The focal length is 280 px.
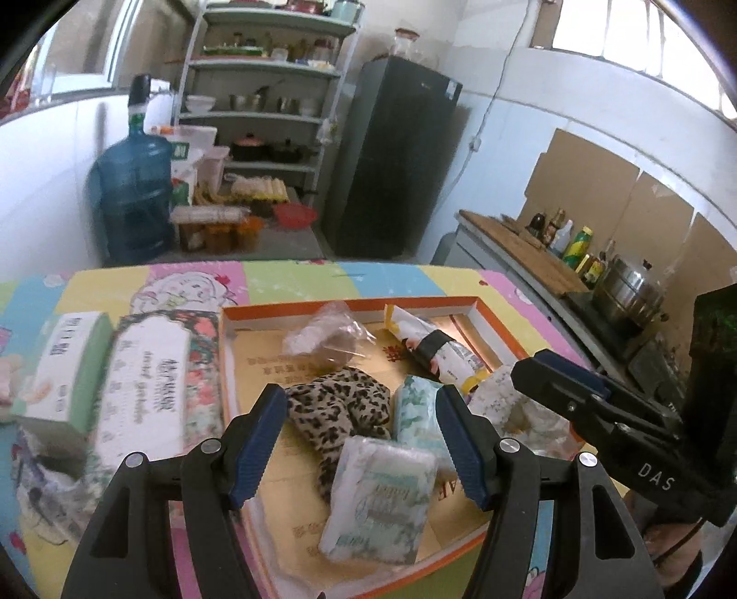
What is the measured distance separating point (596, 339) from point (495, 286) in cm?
49.1

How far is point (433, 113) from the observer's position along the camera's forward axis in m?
1.44

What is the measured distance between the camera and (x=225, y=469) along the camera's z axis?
0.217ft

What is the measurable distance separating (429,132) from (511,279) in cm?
124.9

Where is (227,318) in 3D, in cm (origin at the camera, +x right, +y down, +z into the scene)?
(-11.4, 0.2, 21.8)

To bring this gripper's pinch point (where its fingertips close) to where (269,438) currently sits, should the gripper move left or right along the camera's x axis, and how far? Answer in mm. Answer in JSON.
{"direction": "left", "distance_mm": 34}

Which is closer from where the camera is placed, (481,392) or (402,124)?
(481,392)

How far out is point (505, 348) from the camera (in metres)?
0.30

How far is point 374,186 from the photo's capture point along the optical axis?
1.73 meters

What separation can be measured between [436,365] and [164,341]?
0.695ft

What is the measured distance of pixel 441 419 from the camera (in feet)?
0.36

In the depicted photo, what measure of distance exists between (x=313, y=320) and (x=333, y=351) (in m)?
0.03

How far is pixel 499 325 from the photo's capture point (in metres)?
0.31

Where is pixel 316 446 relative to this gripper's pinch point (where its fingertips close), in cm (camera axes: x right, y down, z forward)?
(-2.9, 4.6, 3.1)

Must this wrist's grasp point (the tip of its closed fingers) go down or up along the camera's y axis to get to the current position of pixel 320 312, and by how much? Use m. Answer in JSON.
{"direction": "up", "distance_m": 0.037}

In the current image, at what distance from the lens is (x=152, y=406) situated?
0.11 meters

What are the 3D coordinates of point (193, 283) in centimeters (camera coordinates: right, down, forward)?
(-18.8, -3.6, 27.3)

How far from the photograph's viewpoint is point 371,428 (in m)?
0.17

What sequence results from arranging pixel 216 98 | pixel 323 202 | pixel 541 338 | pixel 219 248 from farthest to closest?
pixel 323 202 > pixel 216 98 > pixel 219 248 > pixel 541 338

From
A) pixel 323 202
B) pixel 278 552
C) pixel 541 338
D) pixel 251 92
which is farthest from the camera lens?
pixel 323 202

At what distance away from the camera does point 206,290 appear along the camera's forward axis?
10.65 inches

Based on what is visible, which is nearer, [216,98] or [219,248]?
[219,248]

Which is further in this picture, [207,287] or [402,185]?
[402,185]

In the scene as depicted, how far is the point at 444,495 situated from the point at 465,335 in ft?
0.65

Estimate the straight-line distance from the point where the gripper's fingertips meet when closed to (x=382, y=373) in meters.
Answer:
0.12

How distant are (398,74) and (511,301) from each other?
62.93 inches

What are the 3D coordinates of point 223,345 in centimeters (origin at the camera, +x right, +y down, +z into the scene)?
(-10.2, 2.2, 18.9)
